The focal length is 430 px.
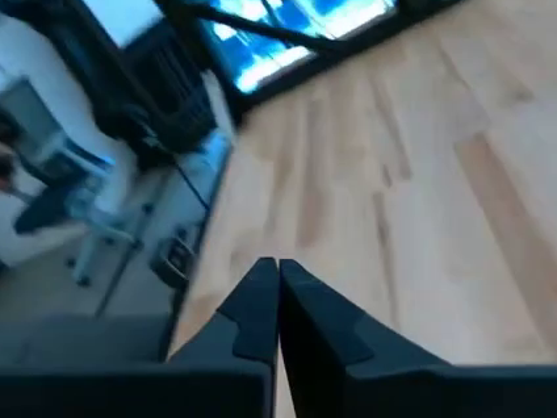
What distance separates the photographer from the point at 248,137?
29.50 inches

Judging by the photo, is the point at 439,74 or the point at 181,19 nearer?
the point at 439,74

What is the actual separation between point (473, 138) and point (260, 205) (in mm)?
256

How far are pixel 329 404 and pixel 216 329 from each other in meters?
0.021

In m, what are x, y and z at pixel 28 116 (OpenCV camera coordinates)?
(-1.378, -0.510, 2.211)

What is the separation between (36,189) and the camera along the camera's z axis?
103.79 inches

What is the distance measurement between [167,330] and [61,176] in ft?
7.838

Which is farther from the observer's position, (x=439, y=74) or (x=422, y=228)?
(x=439, y=74)

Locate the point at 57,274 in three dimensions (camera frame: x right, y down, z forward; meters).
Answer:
(-1.550, 0.456, 2.847)

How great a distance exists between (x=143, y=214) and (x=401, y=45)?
239.5 centimetres

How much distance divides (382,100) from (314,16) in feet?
0.900

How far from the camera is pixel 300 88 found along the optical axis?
79.3 cm

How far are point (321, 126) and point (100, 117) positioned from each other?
0.503 m

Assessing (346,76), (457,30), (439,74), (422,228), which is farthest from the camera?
(346,76)

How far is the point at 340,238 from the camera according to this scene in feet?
1.424

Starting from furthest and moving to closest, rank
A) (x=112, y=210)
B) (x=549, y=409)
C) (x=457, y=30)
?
(x=112, y=210) → (x=457, y=30) → (x=549, y=409)

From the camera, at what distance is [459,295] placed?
325mm

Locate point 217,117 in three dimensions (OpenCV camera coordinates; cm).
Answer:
(-11.5, -16.9, 78.2)

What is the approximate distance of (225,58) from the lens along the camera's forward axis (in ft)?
2.598

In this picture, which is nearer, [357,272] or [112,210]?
[357,272]

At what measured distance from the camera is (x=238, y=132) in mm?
792

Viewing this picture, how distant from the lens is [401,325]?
1.083 feet

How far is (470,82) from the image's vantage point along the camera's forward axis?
0.521m
